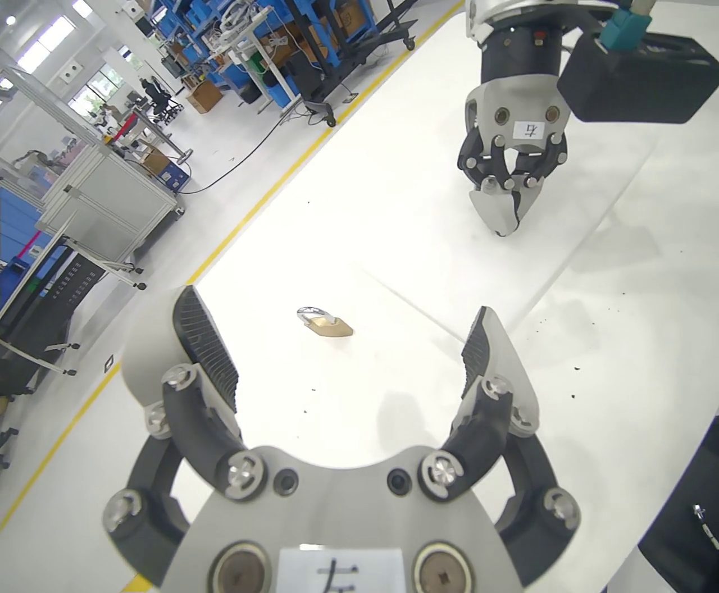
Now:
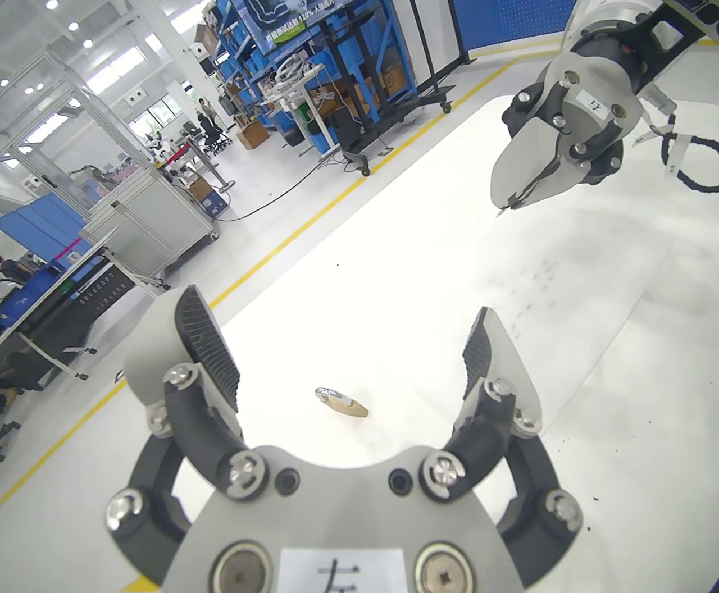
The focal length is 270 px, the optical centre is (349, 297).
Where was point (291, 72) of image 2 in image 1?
[237, 18]
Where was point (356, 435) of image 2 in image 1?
[344, 353]
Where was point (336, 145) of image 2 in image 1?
[296, 96]
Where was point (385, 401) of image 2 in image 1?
[368, 318]
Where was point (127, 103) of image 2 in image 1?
[62, 80]
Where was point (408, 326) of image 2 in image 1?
[384, 246]
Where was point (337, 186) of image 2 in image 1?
[303, 141]
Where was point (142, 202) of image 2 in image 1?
[96, 183]
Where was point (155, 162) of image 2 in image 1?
[102, 137]
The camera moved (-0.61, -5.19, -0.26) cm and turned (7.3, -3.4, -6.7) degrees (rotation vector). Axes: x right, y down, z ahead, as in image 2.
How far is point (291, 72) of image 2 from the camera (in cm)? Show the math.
Same point in image 1: (237, 18)
Lens distortion: too large to triangulate
Estimated depth ~ 272.6 cm
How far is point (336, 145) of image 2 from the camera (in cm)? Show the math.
Same point in image 1: (296, 96)
Lens distortion: small
Without the rotation = (296, 96) rotated by (-7.3, 3.4, 6.7) degrees = (336, 143)
Shift in y = 143 - 145 = -2 px, too small to triangulate
Estimated depth ~ 304.2 cm
